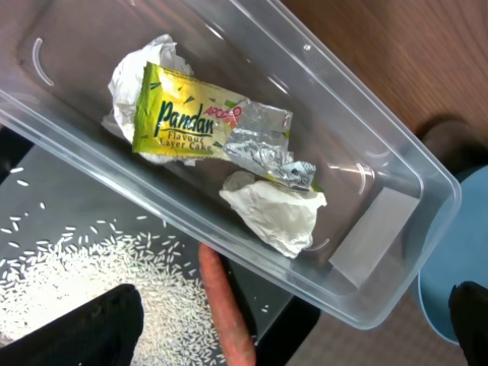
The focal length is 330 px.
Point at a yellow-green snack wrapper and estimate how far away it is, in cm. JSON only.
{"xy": [188, 111], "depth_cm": 22.3}
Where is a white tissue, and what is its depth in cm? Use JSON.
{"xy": [277, 208], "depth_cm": 26.3}
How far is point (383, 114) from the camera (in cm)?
21.8
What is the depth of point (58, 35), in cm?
22.8
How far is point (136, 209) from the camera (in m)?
0.261
